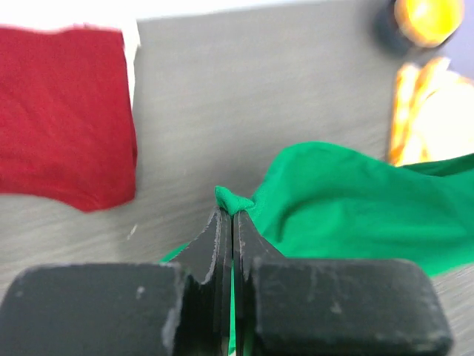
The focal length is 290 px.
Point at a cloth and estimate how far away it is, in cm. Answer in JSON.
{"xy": [68, 150], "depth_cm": 35.5}
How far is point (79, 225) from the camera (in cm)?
39.2
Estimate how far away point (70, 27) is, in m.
0.358
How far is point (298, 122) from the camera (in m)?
0.498
